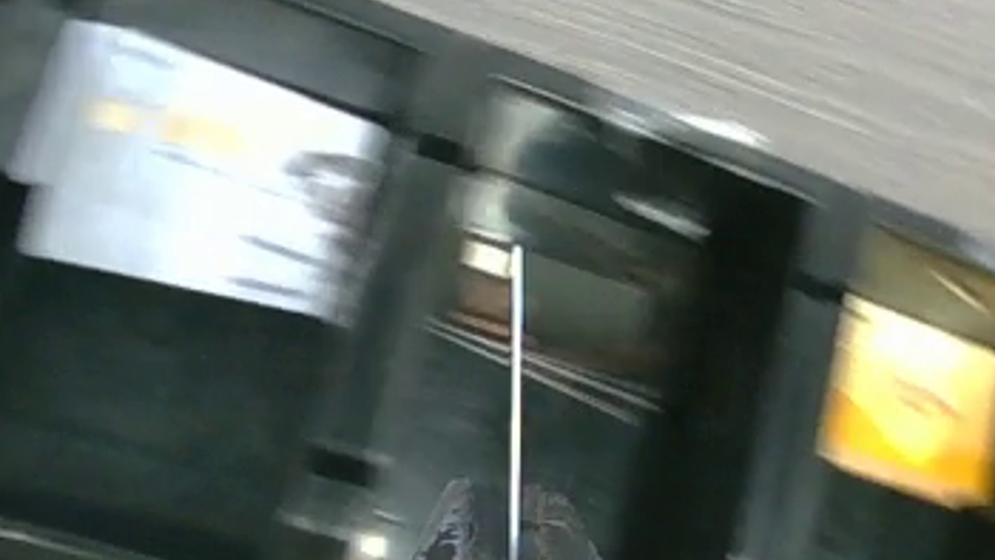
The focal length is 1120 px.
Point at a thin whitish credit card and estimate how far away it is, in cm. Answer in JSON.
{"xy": [186, 171], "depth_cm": 33.5}
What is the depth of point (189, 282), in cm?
33.3
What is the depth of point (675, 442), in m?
0.367
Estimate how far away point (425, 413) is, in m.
0.367
